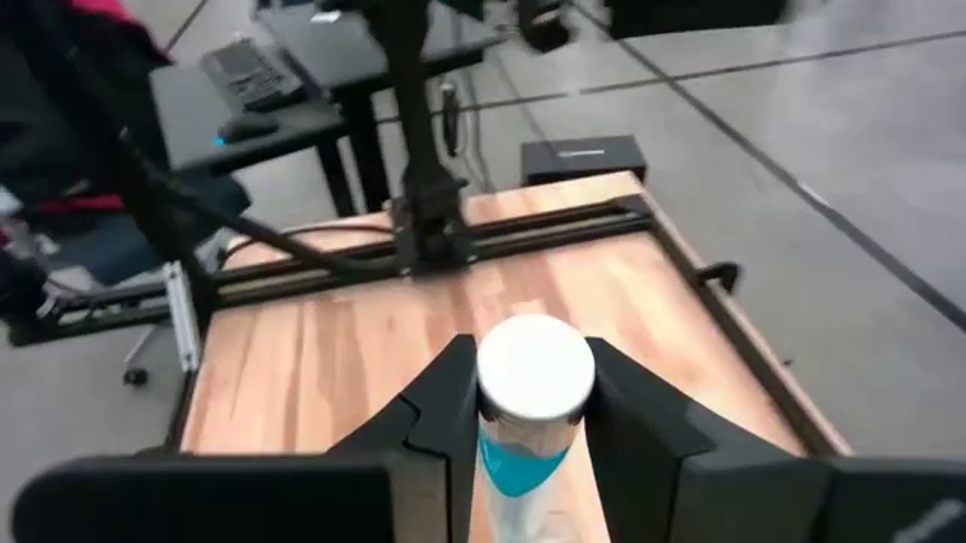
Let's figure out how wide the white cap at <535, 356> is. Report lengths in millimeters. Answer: 22 millimeters.
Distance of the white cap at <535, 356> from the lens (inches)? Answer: 3.6 inches.
